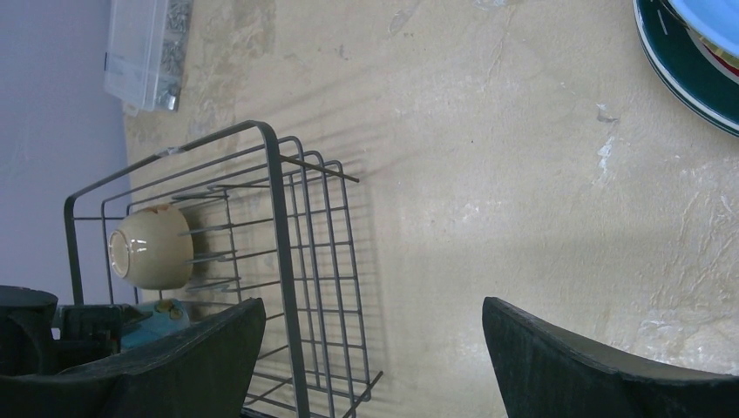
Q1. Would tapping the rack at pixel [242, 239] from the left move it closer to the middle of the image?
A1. yes

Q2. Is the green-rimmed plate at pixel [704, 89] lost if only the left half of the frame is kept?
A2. yes

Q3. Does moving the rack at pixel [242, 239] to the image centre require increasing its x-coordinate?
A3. yes

